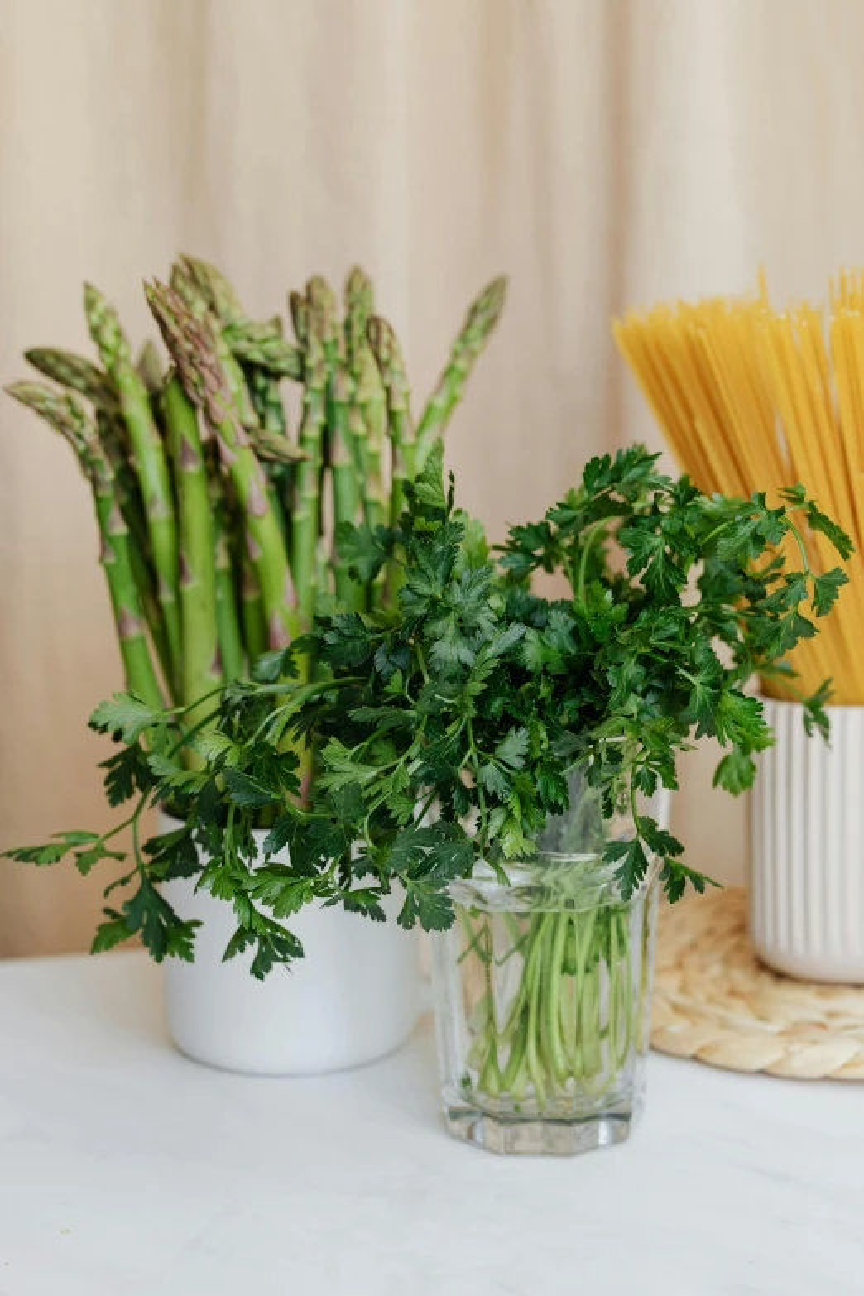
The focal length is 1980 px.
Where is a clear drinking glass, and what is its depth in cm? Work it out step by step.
Position in the image: (545, 995)
Opposite edges: (525, 1151), (578, 783)
Apparent size = sqrt((578 - 525)**2 + (1151 - 783)**2) = 372 px
Physical size ~ 13.3 cm
Depth = focal length * physical size / apparent size = 1980 * 13.3 / 372 = 70.8 cm
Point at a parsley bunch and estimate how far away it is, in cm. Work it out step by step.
Position in the image: (467, 707)
Opposite edges: (24, 859), (844, 535)
Apparent size = sqrt((844 - 24)**2 + (859 - 535)**2) = 882 px
Physical size ~ 29.9 cm
Depth = focal length * physical size / apparent size = 1980 * 29.9 / 882 = 67.1 cm
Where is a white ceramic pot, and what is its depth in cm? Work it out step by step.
Position in the image: (293, 1000)
Opposite edges: (168, 984), (416, 997)
Apparent size = sqrt((416 - 168)**2 + (997 - 984)**2) = 248 px
Physical size ~ 9.8 cm
Depth = focal length * physical size / apparent size = 1980 * 9.8 / 248 = 78.2 cm
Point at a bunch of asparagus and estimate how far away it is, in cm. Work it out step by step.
Position in the image: (242, 465)
Opposite edges: (123, 659), (366, 277)
Apparent size = sqrt((366 - 123)**2 + (659 - 277)**2) = 453 px
Physical size ~ 18.6 cm
Depth = focal length * physical size / apparent size = 1980 * 18.6 / 453 = 81.3 cm
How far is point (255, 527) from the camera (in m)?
0.79
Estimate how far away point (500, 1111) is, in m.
0.71
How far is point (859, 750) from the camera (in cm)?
80.4
